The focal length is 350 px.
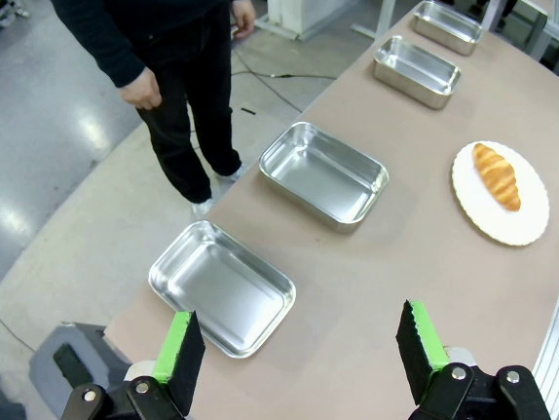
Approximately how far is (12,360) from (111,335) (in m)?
1.394

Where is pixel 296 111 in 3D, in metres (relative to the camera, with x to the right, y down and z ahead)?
(0.093, -0.531, 1.859)

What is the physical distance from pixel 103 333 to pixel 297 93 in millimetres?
1555

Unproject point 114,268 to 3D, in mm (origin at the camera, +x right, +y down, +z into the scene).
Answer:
(-755, 263, 1483)

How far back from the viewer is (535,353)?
446mm

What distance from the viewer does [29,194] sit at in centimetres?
167.4

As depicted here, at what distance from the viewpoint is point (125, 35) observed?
672 millimetres

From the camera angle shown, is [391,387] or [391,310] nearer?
[391,387]

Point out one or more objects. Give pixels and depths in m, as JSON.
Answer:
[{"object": "pan", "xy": [222, 287], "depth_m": 0.509}]

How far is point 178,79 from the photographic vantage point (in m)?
0.899

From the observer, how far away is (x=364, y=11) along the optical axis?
2.371m

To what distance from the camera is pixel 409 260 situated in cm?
52.8

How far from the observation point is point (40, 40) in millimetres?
2426

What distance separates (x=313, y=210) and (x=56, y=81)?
2479 mm

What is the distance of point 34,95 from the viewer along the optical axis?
6.760 ft

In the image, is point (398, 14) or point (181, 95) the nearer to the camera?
point (181, 95)

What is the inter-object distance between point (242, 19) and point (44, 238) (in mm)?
1455

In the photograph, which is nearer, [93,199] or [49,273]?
[49,273]
